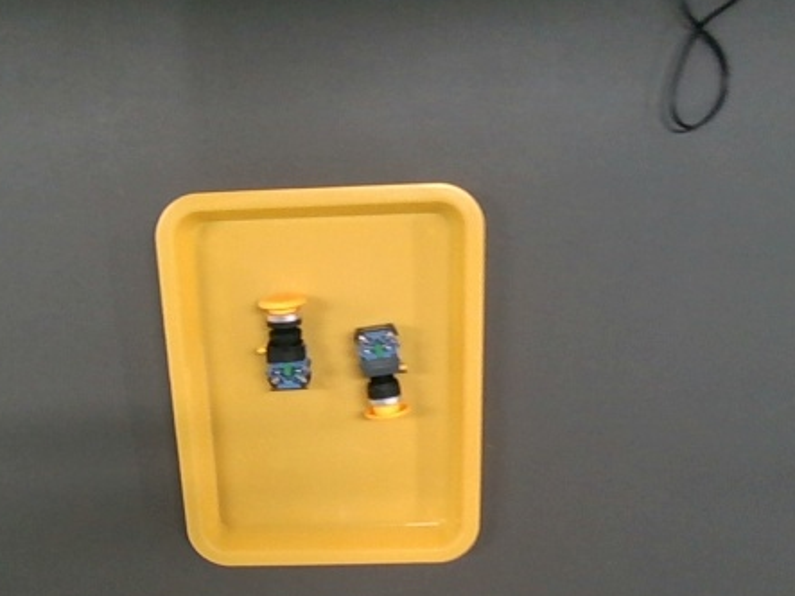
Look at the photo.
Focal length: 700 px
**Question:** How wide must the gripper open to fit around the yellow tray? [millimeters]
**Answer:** I'd put it at 266 mm.

